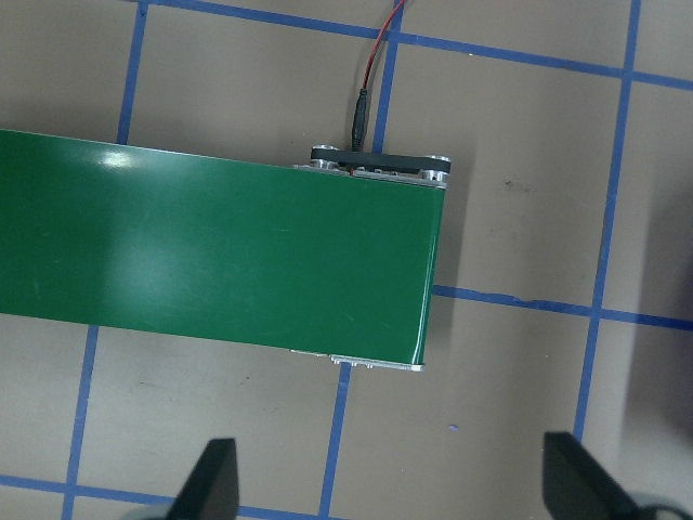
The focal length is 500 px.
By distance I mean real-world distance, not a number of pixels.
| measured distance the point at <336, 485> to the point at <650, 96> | 49.8 centimetres |
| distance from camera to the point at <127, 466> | 48.3 centimetres |
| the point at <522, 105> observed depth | 49.5 centimetres |
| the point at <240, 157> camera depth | 48.4 centimetres |
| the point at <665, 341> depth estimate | 50.4 centimetres |
